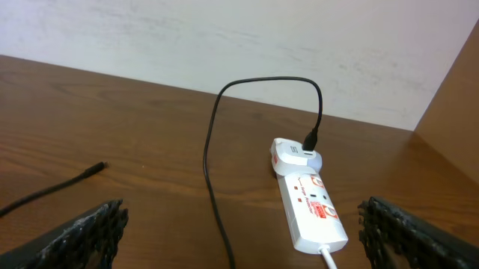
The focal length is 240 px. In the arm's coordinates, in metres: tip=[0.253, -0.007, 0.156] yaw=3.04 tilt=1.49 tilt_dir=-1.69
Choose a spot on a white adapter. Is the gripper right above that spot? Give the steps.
White adapter: pixel (316, 230)
Going straight down, the gripper lands: below the picture
Offset right in the picture ≈ 0.119 m
Offset up in the picture ≈ 0.127 m
Picture right, in the arm's axes = (cos(yaw), sin(yaw)) = (cos(3.04), sin(3.04)) = (-0.995, 0.101)
Picture up, in the arm's axes = (-sin(yaw), cos(yaw)) = (-0.101, -0.995)
Move = offset right * picture right + offset up * picture up = 0.119 * (-0.995, 0.101) + 0.127 * (-0.101, -0.995) = (-0.131, -0.114) m
Target = tip + move = (0.253, -0.007) + (-0.131, -0.114) = (0.122, -0.121) m
Distance to move = sqrt((-0.131)^2 + (-0.114)^2) = 0.174 m
Lined up (within 0.02 m)? 0.174 >= 0.02, so no
